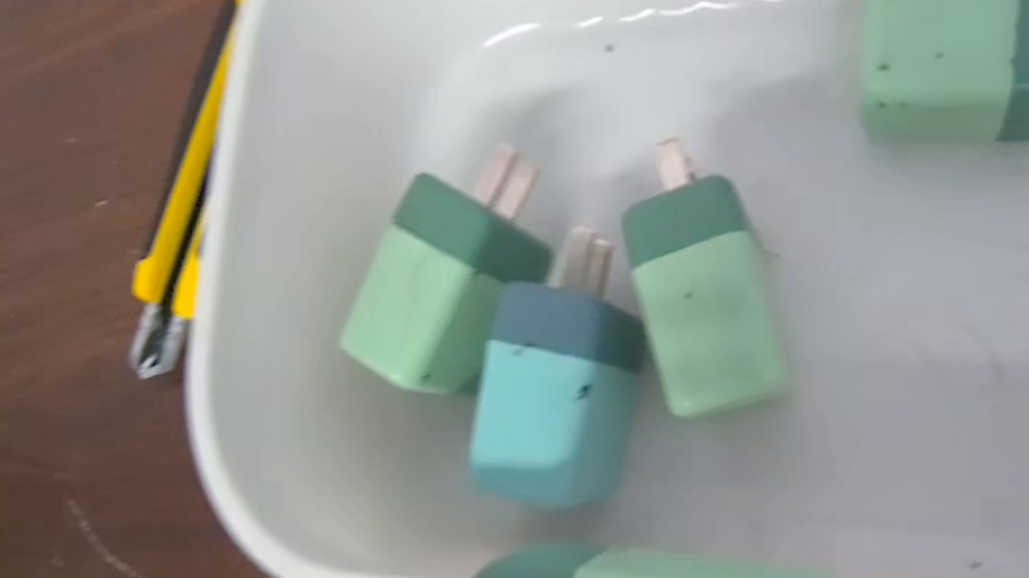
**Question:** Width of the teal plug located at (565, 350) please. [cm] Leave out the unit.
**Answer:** 3.8

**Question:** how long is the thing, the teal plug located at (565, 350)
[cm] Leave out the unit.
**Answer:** 7.6

